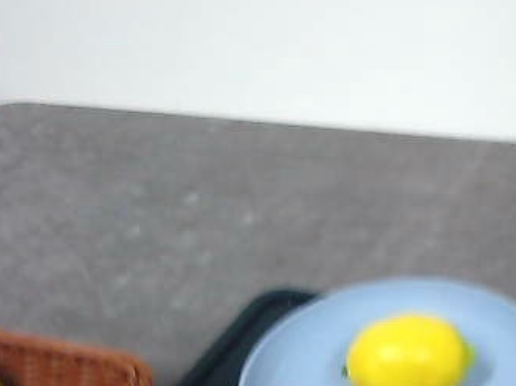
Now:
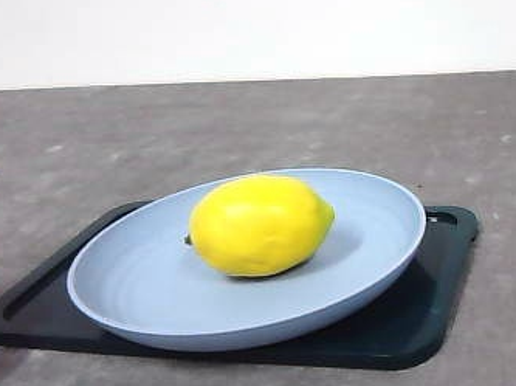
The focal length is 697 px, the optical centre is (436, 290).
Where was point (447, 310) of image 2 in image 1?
out of view
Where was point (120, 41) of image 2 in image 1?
[248, 80]
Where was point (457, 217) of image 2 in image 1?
out of view
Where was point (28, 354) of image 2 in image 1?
out of view
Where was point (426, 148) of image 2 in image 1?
out of view
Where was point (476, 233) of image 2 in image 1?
out of view
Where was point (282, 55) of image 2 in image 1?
[402, 110]
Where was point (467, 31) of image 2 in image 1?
out of view
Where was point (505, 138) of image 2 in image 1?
out of view
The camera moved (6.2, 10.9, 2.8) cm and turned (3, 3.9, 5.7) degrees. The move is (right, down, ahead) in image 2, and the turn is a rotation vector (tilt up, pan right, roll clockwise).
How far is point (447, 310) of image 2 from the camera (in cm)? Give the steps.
Same point in image 1: out of view, so can't triangulate
Estimated depth ≈ 37.5 cm
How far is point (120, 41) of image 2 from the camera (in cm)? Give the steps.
Same point in image 1: (248, 80)
Lens distortion: small
With the camera's turn undone = (248, 80) rotated by (-3, -3.9, -5.7) degrees = (181, 137)
Shift in y = 137 - 41 = 96 px
Pixels from centre = 137 - 290 = -153 px
Depth = (focal length · move down - pixels from centre · move ahead) / shift = (697 · 10.9 - (-153) · 2.8) / 96 = (7597.3 - (-428.4)) / 96 = 8025.7 / 96 = 83.6 cm
